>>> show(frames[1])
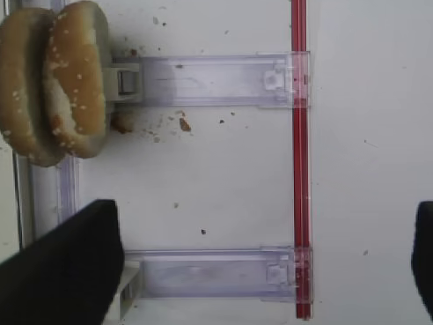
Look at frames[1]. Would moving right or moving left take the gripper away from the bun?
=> right
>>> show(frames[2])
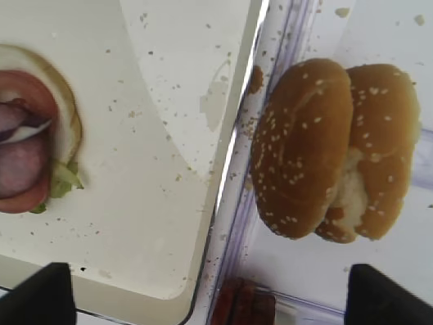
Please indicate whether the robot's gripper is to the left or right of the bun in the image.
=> left
